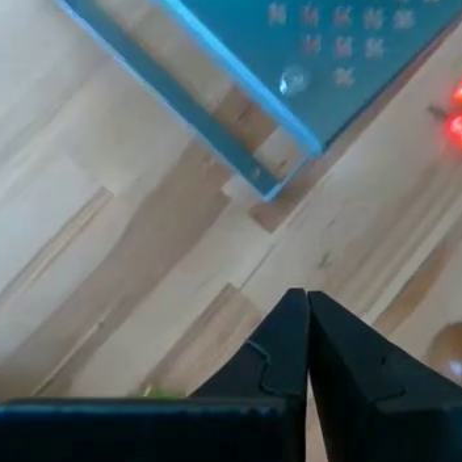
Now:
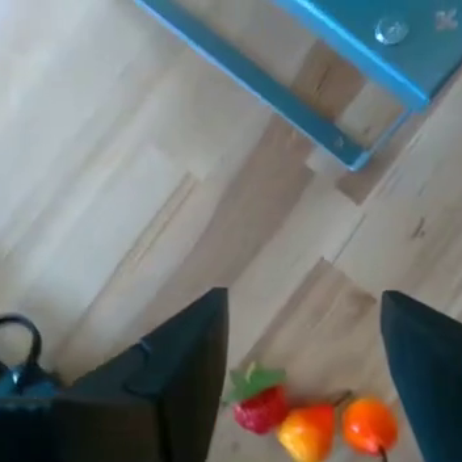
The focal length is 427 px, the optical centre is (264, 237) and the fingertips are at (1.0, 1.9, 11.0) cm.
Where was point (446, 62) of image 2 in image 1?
[341, 116]
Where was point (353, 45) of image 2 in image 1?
[256, 89]
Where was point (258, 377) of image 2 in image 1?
[156, 395]
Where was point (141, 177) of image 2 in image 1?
[50, 187]
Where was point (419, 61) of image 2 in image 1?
[317, 111]
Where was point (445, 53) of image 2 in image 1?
[341, 107]
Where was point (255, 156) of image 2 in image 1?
[172, 177]
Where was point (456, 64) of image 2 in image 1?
[349, 119]
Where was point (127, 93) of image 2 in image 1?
[44, 99]
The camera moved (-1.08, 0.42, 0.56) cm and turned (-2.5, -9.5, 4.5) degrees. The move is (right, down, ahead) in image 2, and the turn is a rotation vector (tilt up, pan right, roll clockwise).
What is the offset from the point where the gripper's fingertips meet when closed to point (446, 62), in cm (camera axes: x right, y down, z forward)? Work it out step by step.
Match in image 1: (341, 116)
Lens distortion: small
Without the rotation = (341, 116) rotated by (2.5, 9.5, -4.5) degrees = (407, 81)
Disparity in x = 407 - 446 = -39 px
Pixels from centre = 407 - 264 = 143 px
Depth = (focal length × move right - pixels from centre × move ahead) / disparity = (427 × (-1.08) - 143 × 0.56) / (-39) = (-461.16 - 80.08) / (-39) = -541.24 / (-39) = 13.9 cm
Right of the camera = (x - centre x) × depth / focal length = (446 - 264) × 13.9 / 427 = 5.9 cm
Down from the camera = (y - centre y) × depth / focal length = (62 - 237) × 13.9 / 427 = -5.7 cm
Offset = (right, down, depth) - fingertips = (5.9, -5.7, 13.9) - (1.0, 1.9, 11.0) = (4.9, -7.6, 2.9) cm
Would closing now pinch that exact spot? no
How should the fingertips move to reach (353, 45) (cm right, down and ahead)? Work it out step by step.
Match in image 1: (256, 89)
Lens distortion: small
Without the rotation = (256, 89) rotated by (2.5, 9.5, -4.5) degrees = (315, 65)
Disparity in x = 315 - 353 = -38 px
Pixels from centre = 315 - 264 = 51 px
Depth = (focal length × move right - pixels from centre × move ahead) / disparity = (427 × (-1.08) - 51 × 0.56) / (-38) = (-461.16 - 28.56) / (-38) = -489.72 / (-38) = 12.9 cm
Right of the camera = (x - centre x) × depth / focal length = (353 - 264) × 12.9 / 427 = 2.7 cm
Down from the camera = (y - centre y) × depth / focal length = (45 - 237) × 12.9 / 427 = -5.8 cm
Offset = (right, down, depth) - fingertips = (2.7, -5.8, 12.9) - (1.0, 1.9, 11.0) = (1.7, -7.7, 1.9) cm
Would closing now pinch that exact spot? no
